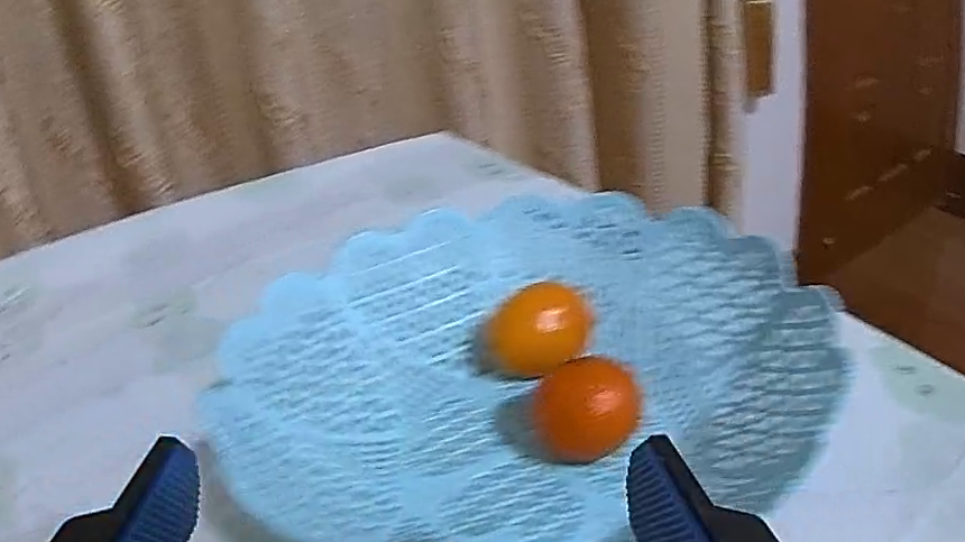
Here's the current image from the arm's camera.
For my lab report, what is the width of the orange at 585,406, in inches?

1.5 in

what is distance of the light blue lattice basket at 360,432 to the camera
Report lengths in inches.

It's about 10.3 in away.

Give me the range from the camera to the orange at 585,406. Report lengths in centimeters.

Estimated at 21.8 cm.

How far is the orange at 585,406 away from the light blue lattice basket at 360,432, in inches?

My estimate is 3.5 in.

